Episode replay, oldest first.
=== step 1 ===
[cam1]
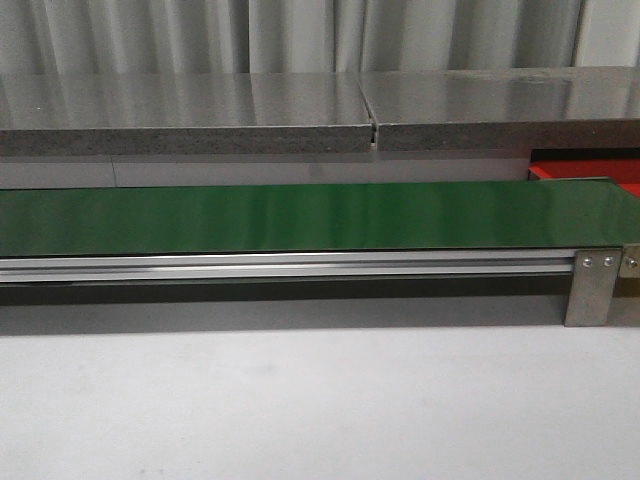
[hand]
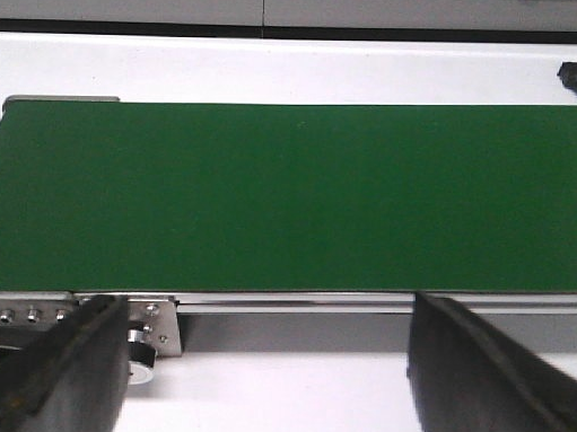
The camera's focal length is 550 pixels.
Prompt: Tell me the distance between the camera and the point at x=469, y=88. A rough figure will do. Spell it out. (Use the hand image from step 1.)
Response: fifty-one centimetres

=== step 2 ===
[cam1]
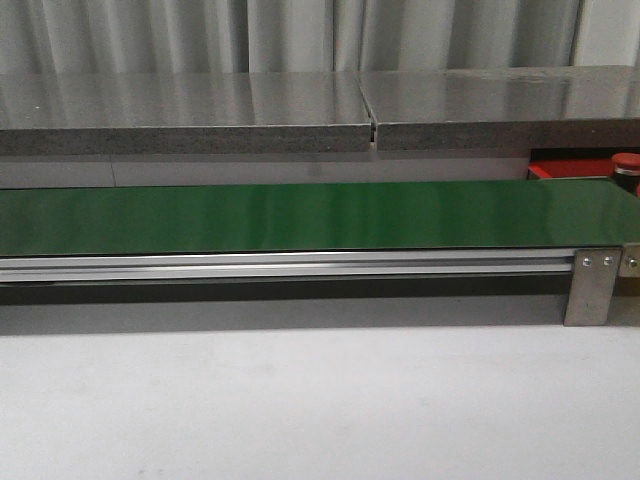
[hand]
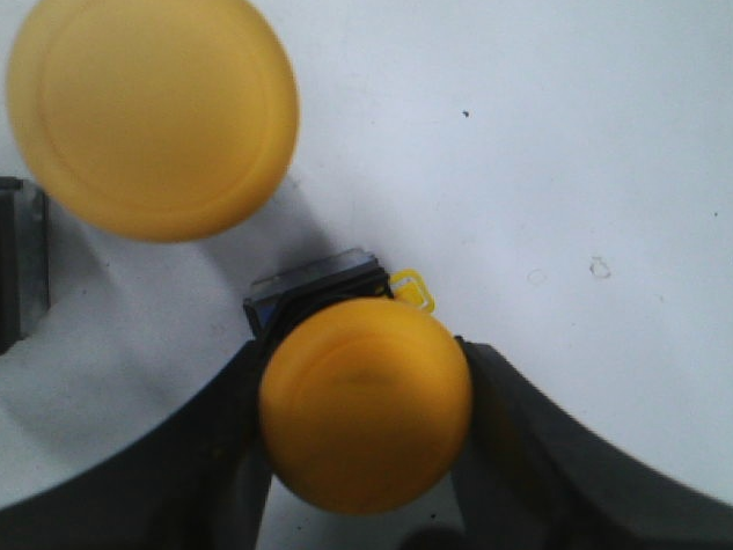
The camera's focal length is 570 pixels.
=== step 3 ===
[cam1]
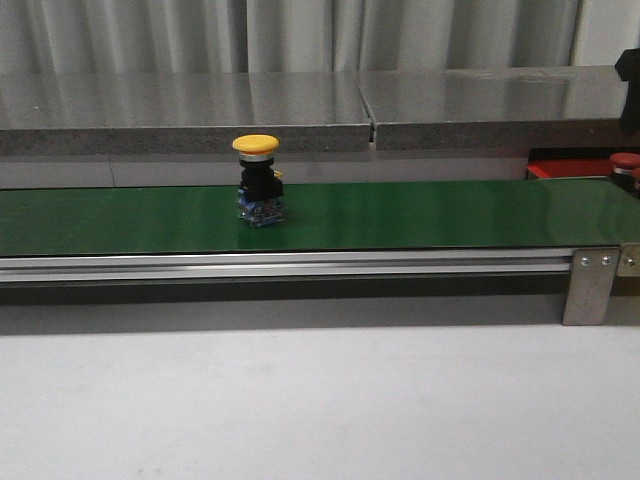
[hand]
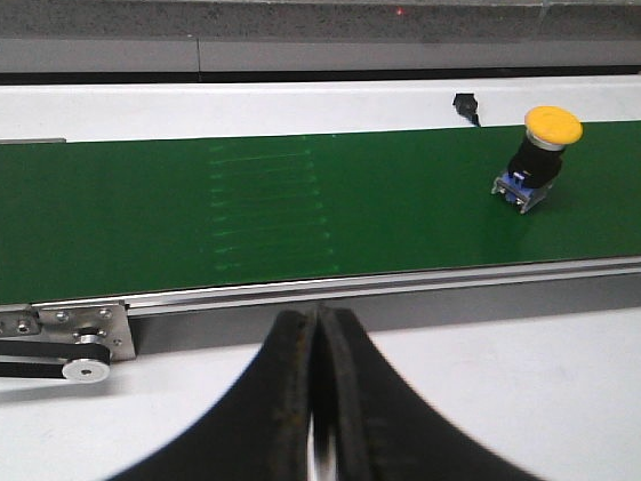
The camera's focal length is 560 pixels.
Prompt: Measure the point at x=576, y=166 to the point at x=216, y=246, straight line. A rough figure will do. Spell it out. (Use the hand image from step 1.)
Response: twenty-three centimetres

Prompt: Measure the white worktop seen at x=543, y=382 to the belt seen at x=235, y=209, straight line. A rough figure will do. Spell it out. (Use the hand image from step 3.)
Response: twenty-five centimetres

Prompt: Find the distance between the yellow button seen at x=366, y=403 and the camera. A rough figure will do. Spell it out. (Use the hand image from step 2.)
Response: ten centimetres

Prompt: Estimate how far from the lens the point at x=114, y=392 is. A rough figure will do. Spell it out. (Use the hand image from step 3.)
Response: thirty-eight centimetres

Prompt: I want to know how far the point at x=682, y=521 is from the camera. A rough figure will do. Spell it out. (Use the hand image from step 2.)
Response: six centimetres

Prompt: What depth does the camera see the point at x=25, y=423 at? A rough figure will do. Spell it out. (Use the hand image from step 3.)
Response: thirty-six centimetres

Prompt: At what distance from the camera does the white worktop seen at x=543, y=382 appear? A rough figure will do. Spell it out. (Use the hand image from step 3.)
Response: forty-one centimetres

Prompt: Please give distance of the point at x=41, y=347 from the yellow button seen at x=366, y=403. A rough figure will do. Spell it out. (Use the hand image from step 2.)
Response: ten centimetres

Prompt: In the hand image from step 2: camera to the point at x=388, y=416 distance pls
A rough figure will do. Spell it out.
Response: ten centimetres

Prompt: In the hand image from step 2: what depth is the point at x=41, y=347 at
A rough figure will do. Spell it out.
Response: fifteen centimetres

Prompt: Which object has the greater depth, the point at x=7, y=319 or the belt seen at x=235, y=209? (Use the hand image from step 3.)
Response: the belt seen at x=235, y=209

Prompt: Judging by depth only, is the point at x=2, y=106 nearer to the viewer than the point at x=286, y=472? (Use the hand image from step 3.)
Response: no

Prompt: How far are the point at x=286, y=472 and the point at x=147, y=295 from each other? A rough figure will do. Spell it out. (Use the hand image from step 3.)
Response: thirty-one centimetres

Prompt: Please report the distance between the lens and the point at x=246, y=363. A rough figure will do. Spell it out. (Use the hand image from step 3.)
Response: forty centimetres

